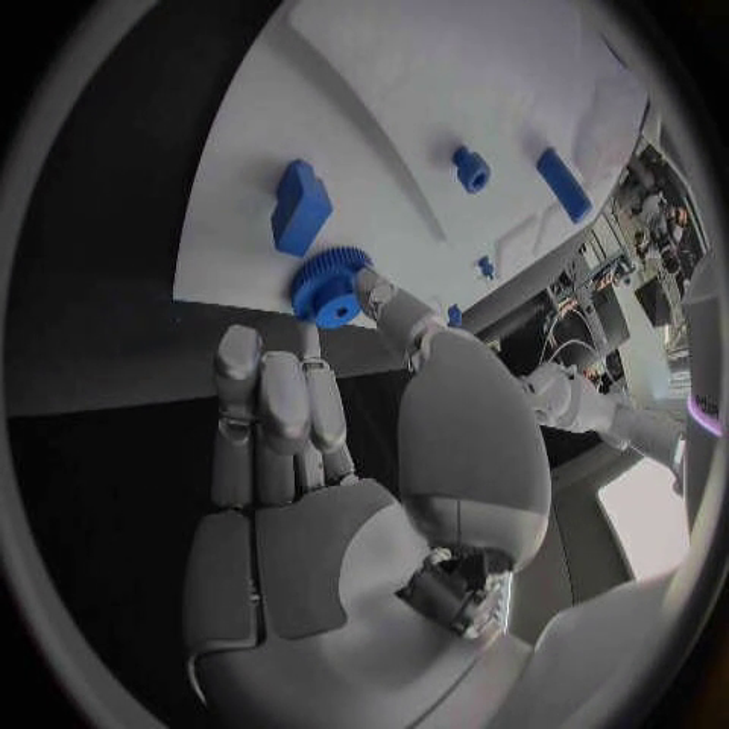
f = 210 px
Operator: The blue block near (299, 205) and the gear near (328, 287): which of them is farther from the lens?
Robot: gear
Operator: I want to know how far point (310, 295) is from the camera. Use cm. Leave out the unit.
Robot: 12.3
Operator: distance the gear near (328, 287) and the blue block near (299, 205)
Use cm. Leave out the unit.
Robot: 6.4
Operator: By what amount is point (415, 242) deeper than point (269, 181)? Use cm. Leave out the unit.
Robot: 6.9
